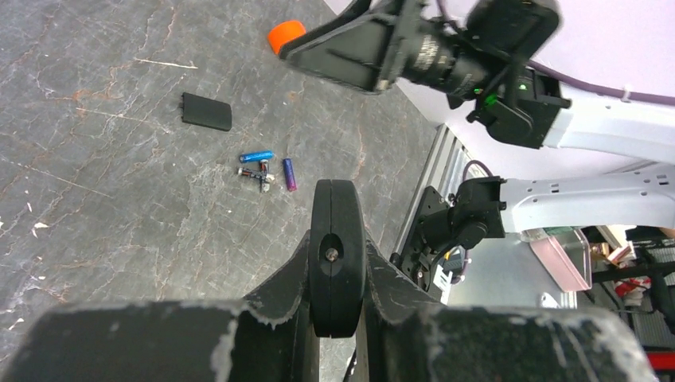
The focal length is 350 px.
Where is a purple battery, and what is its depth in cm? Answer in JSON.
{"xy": [291, 186], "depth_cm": 44.1}
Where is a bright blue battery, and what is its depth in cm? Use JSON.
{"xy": [254, 157], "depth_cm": 41.9}
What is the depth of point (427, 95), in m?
0.73
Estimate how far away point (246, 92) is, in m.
0.46
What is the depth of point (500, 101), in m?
0.33
